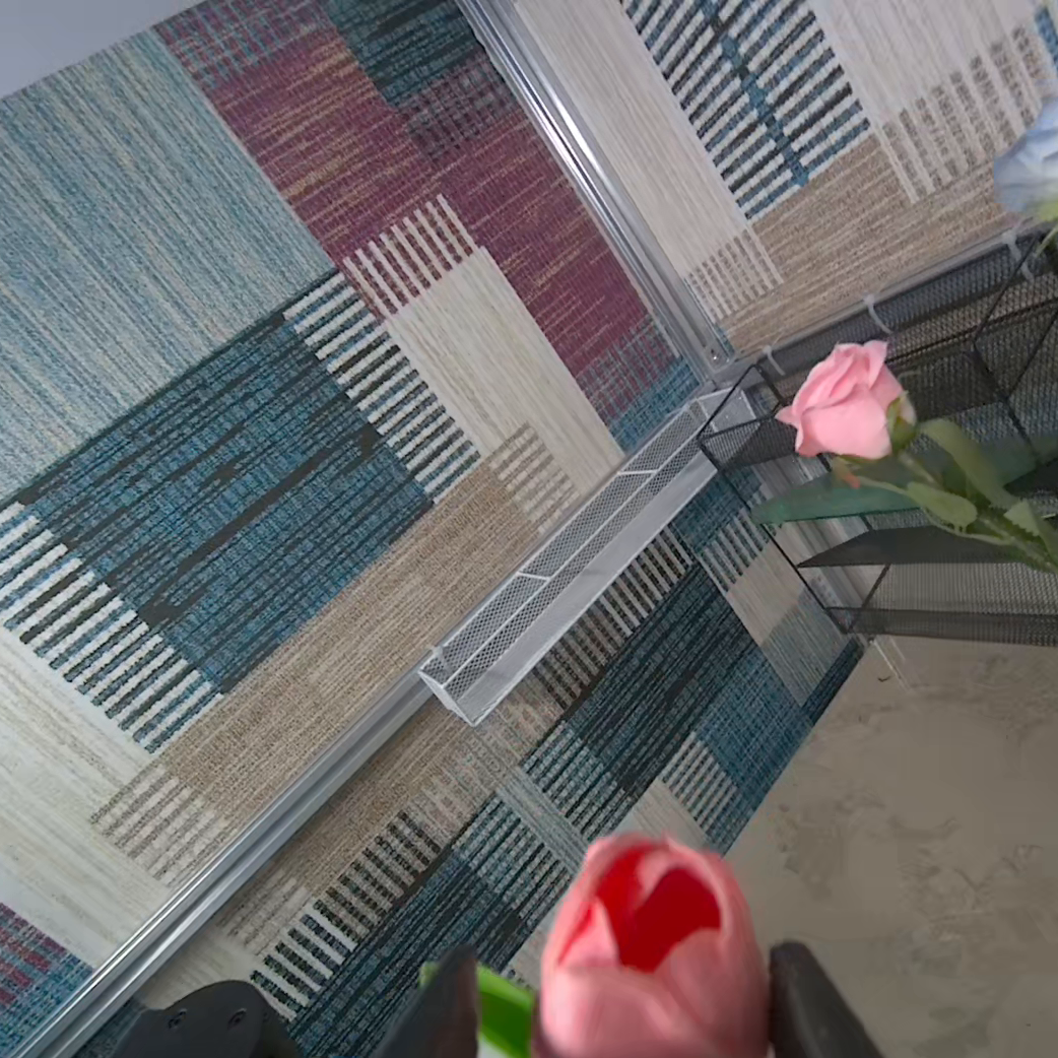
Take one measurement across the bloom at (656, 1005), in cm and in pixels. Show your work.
Physical size ≈ 3.0 cm
Edge pixels: (540, 991), (767, 1019)
Size in pixels = sqrt((767 - 540)^2 + (1019 - 991)^2) = 229 px
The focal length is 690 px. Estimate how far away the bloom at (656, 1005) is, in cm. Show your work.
Depth = focal length * physical size / size in pixels = 690 * 3.0 / 229 = 9.0 cm
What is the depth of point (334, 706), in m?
0.664
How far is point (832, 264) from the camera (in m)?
0.654
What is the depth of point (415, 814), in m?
0.704
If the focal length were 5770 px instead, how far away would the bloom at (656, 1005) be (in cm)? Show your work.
Depth = focal length * physical size / size in pixels = 5770 * 3.0 / 229 = 75.6 cm
